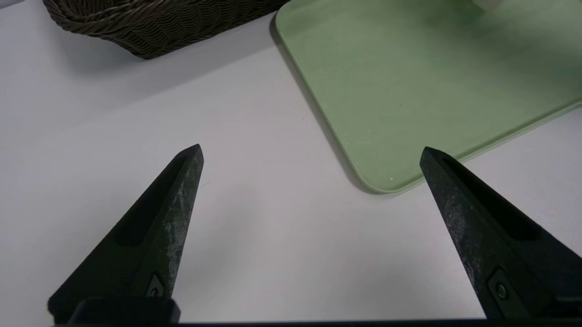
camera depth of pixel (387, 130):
32 cm
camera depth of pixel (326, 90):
34 cm
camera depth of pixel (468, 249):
9 cm
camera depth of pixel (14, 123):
34 cm
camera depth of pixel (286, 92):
34 cm
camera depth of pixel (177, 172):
10 cm
